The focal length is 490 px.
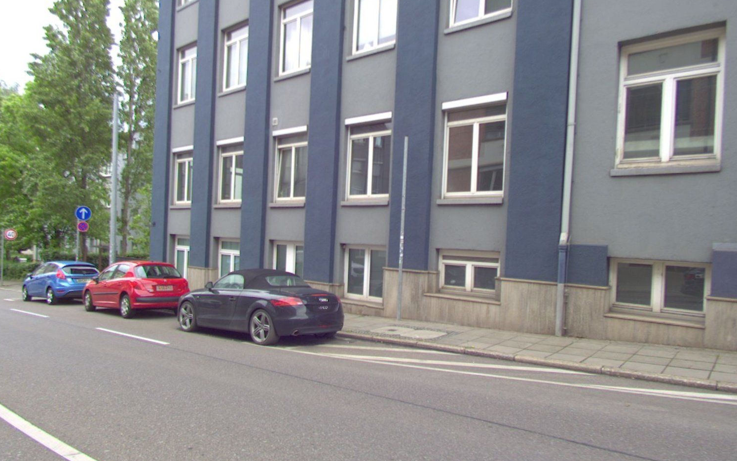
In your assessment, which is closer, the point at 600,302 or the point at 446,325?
the point at 600,302

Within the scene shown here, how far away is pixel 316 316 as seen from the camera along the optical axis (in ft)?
28.8

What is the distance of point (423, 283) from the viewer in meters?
11.3

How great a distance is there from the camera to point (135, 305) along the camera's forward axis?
12.1m

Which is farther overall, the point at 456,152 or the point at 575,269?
the point at 456,152

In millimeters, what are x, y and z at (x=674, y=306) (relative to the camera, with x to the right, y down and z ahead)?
(5269, 1280, 8741)

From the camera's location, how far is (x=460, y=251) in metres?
11.2

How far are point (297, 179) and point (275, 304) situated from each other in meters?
6.93

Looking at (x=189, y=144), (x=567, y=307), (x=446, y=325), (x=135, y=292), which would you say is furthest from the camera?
(x=189, y=144)

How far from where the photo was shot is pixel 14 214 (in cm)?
3075

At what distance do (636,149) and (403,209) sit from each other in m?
4.84

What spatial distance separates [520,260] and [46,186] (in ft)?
85.6

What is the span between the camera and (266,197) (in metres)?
15.2

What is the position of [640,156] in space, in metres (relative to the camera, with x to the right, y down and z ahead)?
(4.96, -1.32, 9.29)

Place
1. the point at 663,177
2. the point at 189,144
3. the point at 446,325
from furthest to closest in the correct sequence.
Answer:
the point at 189,144 > the point at 446,325 > the point at 663,177

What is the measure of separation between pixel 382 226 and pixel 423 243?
54.7 inches

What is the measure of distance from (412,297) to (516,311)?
2486 millimetres

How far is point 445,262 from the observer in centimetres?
1142

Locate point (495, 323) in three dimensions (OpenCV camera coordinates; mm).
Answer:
(2589, 1853, 10227)

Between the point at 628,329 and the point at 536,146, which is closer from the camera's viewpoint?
the point at 628,329

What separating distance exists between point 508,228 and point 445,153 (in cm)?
231

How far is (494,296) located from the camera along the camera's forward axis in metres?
10.6

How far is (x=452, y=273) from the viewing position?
11.6 metres
